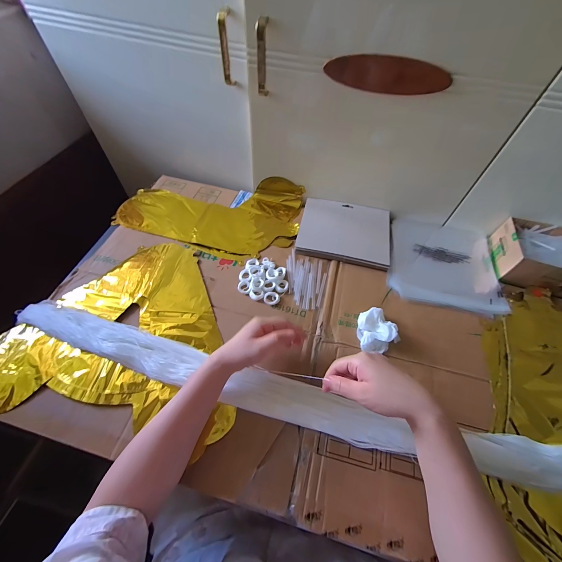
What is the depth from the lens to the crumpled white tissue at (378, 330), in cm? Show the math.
Opposite edges: (378, 307), (378, 353)
True size across the line of sight ≈ 7.8 cm
Apparent size = 353 - 307 = 46 px
Focal length ≈ 270 px
Depth = focal length × true size / apparent size = 270 × 7.8 / 46 = 45.8 cm
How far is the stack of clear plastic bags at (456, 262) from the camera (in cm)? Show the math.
Opposite edges: (386, 279), (508, 303)
True size across the line of sight ≈ 26.3 cm
Apparent size = √((508 - 386)² + (303 - 279)²) = 124 px
Depth = focal length × true size / apparent size = 270 × 26.3 / 124 = 57.3 cm
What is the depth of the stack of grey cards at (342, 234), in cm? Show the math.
Opposite edges: (299, 224), (390, 242)
True size across the line of sight ≈ 19.9 cm
Apparent size = √((390 - 299)² + (242 - 224)²) = 93 px
Depth = focal length × true size / apparent size = 270 × 19.9 / 93 = 57.8 cm
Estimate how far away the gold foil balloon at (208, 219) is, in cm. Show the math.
Opposite edges: (112, 223), (302, 205)
True size across the line of sight ≈ 43.2 cm
Apparent size = √((302 - 112)² + (223 - 205)²) = 191 px
Depth = focal length × true size / apparent size = 270 × 43.2 / 191 = 61.1 cm
